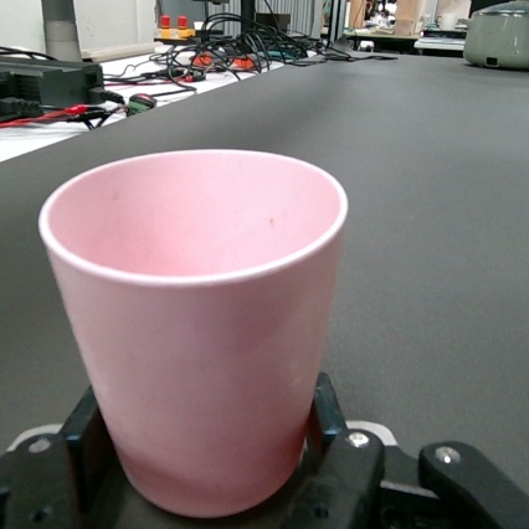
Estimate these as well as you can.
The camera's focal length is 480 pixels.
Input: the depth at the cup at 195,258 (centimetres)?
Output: 15cm
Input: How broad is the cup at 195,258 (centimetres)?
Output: 6cm
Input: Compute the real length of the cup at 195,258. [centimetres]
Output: 10cm
